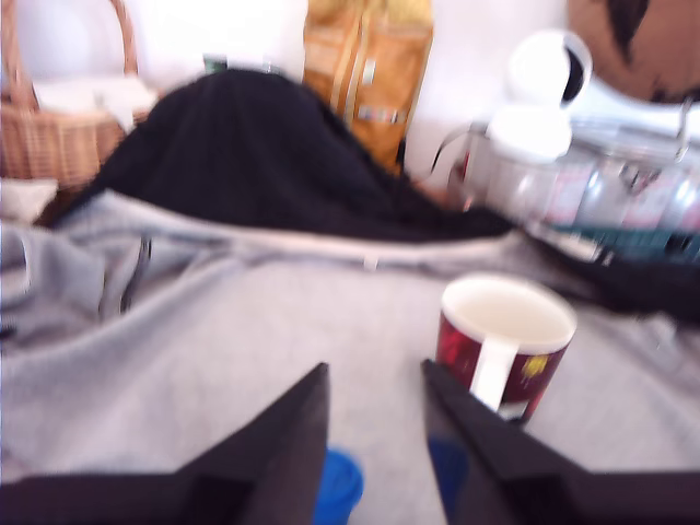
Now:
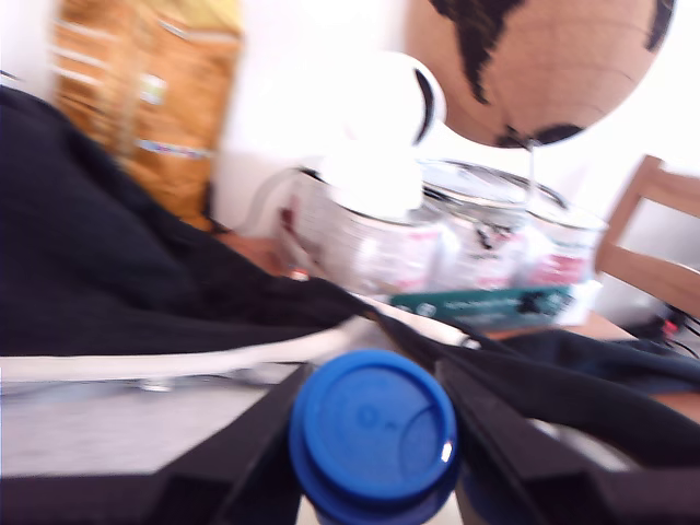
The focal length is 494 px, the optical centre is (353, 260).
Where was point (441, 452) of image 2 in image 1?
moved
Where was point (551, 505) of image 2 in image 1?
on the gripper
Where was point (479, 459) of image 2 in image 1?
on the gripper
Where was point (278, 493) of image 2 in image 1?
on the gripper
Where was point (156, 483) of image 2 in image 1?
on the gripper
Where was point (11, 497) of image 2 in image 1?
on the gripper
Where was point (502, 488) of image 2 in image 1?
on the gripper
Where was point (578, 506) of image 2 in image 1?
on the gripper
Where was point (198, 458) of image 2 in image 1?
on the gripper
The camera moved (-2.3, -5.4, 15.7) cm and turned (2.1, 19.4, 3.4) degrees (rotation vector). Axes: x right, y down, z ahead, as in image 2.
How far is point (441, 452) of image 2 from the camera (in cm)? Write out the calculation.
Match in image 1: it moved, so can't triangulate
Depth by eye ≈ 9.2 cm
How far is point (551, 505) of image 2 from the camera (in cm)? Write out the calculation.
Match in image 1: it moves with the camera, so can't triangulate
Depth by eye ≈ 6.6 cm
